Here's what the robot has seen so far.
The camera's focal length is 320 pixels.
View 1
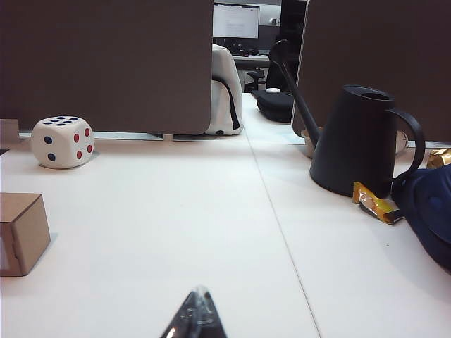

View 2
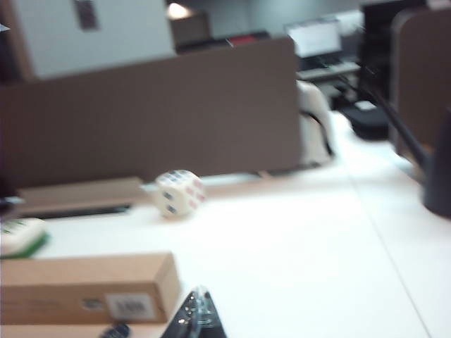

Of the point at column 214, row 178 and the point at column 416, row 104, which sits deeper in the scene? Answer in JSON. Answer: {"estimate": "point at column 214, row 178"}
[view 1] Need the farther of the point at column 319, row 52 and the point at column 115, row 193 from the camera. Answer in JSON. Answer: {"estimate": "point at column 319, row 52"}
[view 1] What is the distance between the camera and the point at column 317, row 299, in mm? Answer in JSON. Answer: {"estimate_mm": 332}
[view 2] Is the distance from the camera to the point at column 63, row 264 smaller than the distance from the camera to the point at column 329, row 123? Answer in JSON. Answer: {"estimate": true}
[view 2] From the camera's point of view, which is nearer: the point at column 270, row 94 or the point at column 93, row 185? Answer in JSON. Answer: {"estimate": "point at column 270, row 94"}
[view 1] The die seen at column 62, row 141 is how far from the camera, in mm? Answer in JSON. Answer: {"estimate_mm": 571}
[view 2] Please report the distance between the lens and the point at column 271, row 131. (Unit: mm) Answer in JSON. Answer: {"estimate_mm": 757}
